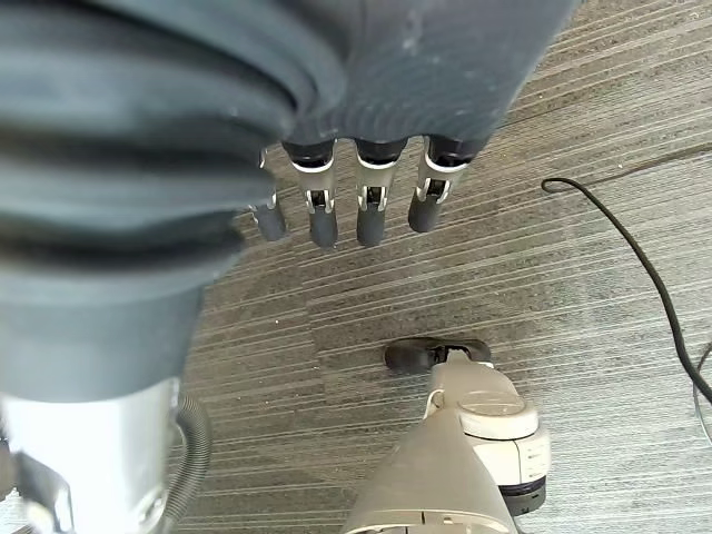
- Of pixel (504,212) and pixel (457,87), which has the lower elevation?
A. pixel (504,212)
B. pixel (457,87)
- A
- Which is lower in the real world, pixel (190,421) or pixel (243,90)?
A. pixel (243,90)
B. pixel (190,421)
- B
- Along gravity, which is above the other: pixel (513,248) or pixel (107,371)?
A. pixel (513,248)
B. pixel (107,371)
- B
